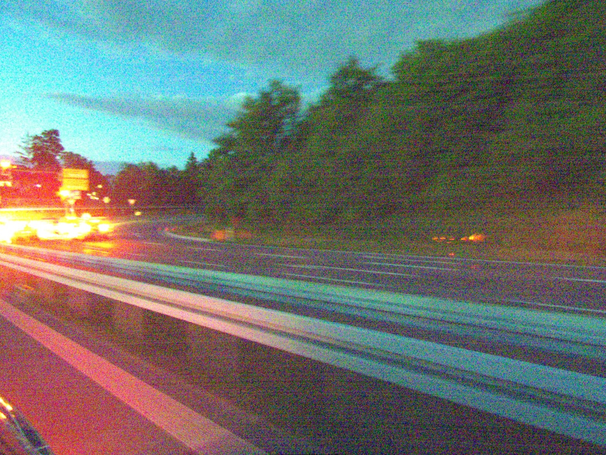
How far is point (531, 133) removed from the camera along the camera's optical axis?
20068 millimetres

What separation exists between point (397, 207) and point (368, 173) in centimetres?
417

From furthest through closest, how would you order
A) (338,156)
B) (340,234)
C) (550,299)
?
(338,156), (340,234), (550,299)

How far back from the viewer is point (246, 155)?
36704mm

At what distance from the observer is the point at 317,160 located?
88.0 feet

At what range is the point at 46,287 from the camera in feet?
29.6

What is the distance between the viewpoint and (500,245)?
667 inches

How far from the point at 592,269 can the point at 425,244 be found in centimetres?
900

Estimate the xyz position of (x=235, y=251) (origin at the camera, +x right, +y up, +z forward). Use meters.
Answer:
(-3.27, -1.16, 18.42)

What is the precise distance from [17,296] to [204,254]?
357 inches

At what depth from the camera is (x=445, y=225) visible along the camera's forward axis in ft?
65.9

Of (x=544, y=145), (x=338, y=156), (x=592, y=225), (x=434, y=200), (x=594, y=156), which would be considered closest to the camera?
(x=592, y=225)

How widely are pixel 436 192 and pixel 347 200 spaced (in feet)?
19.6

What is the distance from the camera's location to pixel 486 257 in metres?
14.8

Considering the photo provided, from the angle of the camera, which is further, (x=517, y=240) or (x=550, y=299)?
(x=517, y=240)

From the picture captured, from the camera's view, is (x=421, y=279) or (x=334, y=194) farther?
(x=334, y=194)

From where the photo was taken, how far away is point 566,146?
1754 centimetres

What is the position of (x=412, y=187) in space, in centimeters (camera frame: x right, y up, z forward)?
(641, 229, 2193)

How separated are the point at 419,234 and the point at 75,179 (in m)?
40.3

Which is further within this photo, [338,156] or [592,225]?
[338,156]

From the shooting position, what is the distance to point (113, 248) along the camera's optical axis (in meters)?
21.6

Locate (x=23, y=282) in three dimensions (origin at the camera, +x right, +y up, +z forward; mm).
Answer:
(-7730, -1466, 10616)

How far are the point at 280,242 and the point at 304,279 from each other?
17358mm
